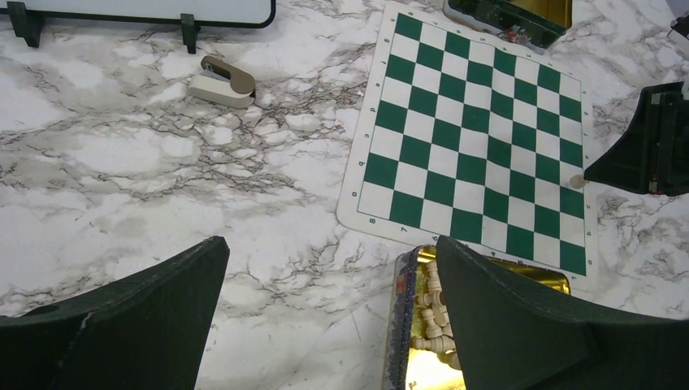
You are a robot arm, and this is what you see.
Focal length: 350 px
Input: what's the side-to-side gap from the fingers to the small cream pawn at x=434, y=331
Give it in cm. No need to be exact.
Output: My estimate is 9cm right.
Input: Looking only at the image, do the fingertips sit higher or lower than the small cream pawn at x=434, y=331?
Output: In the image, the fingertips appear higher than the small cream pawn at x=434, y=331.
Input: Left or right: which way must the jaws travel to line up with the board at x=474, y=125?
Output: Right!
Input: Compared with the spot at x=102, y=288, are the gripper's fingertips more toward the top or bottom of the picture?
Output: The gripper's fingertips are closer to the top edge than the spot at x=102, y=288.
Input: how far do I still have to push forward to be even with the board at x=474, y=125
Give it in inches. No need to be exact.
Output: Approximately 11in.
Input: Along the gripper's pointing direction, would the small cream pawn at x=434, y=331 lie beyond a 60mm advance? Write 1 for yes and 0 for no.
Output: 0
